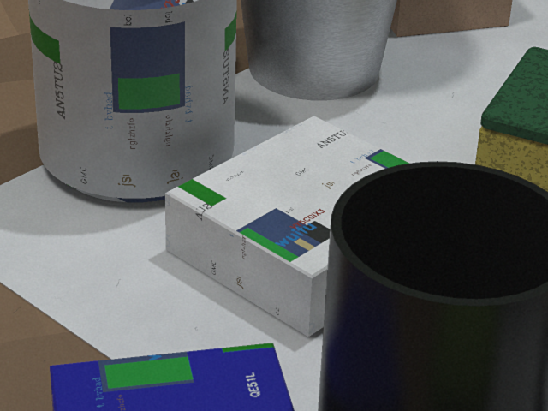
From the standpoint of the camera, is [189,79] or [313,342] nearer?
[313,342]

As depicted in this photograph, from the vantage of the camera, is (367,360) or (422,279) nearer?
(367,360)

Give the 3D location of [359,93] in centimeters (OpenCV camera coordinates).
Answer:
(4.0, -5.2, 65.6)

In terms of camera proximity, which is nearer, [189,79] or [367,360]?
[367,360]

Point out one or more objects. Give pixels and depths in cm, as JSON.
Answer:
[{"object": "box", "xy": [272, 217], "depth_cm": 51.8}]

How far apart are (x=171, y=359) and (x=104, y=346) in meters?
0.056

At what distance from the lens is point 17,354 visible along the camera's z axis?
492mm

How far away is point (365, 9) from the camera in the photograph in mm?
622

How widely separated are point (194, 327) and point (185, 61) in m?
0.105

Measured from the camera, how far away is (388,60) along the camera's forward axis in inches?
26.95

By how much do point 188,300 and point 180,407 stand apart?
0.311 feet

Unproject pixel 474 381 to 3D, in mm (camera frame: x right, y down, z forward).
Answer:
(56, 49, 388)

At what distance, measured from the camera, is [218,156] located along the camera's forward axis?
578 mm

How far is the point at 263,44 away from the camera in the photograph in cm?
64.1

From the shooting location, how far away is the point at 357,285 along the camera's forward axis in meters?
0.388

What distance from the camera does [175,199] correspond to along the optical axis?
1.731 ft

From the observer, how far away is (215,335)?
0.504 meters

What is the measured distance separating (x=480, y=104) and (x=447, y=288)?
8.36 inches
